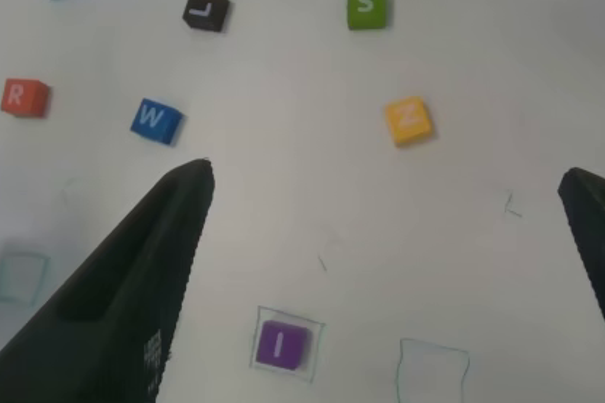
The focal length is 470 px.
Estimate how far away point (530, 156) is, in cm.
35.6
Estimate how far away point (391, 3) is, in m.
0.39
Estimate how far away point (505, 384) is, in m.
0.33
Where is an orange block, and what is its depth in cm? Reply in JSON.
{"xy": [25, 98], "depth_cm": 39.9}
